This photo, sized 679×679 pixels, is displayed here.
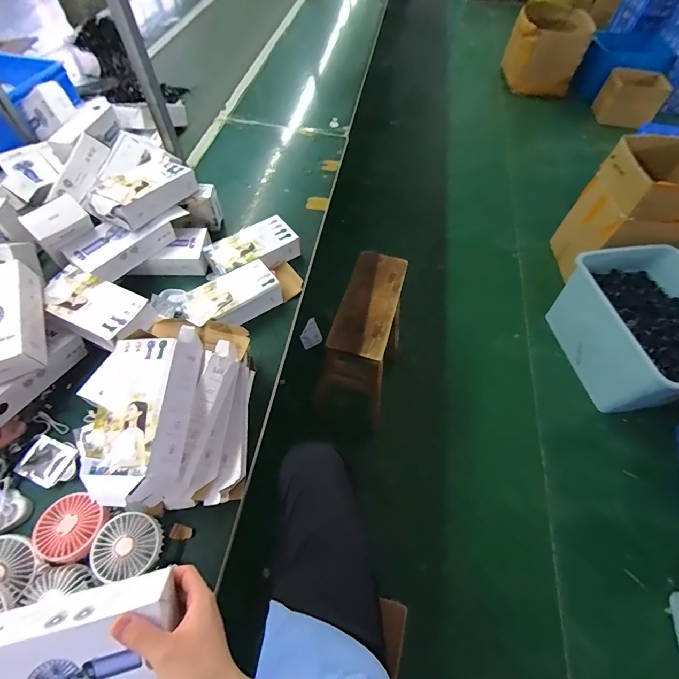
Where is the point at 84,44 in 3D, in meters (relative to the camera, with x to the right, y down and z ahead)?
(-0.941, -1.089, 1.344)

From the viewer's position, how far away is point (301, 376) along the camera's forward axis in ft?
5.158

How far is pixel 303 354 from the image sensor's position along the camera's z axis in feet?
5.210

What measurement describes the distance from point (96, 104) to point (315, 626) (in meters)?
1.242

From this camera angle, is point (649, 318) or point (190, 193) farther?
point (649, 318)

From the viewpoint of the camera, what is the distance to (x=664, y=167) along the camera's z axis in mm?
1461

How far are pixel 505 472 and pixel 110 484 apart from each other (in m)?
1.362

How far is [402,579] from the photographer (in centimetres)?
128.5

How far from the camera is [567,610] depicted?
134.4 cm

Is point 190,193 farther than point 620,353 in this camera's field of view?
No

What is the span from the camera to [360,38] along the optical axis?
173.9 centimetres

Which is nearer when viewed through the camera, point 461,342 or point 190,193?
point 190,193

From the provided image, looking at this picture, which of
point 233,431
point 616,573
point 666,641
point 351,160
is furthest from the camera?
point 351,160

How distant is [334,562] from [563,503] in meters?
1.375

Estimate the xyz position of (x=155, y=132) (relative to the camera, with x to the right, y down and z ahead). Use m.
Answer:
(-0.499, -0.560, 0.986)

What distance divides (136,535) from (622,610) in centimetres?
156.2

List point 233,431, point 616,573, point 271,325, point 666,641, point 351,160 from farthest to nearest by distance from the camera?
point 351,160, point 616,573, point 666,641, point 271,325, point 233,431

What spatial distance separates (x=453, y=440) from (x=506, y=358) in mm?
419

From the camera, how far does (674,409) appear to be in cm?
140.8

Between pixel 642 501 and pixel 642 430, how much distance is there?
271 millimetres

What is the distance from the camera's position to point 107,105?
0.940 metres

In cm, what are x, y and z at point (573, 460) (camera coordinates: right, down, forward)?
(101.0, 52.1, 157.1)

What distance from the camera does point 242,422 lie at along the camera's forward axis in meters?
0.609
